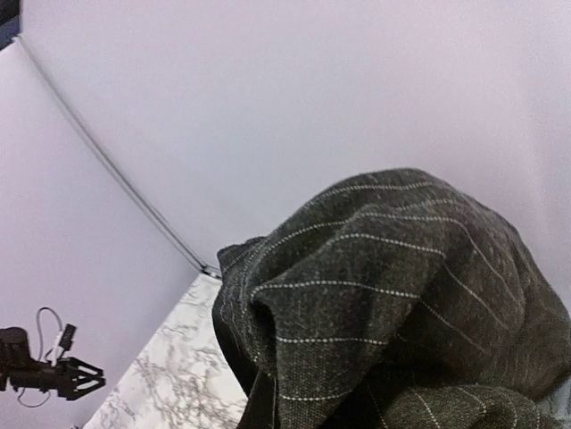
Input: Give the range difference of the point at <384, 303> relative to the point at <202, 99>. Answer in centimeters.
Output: -31.5 cm
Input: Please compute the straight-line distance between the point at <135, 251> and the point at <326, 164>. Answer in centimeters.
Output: 73.7 cm
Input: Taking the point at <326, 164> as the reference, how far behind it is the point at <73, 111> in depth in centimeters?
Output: 36.7 cm
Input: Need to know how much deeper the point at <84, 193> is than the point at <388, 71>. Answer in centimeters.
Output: 53.2 cm
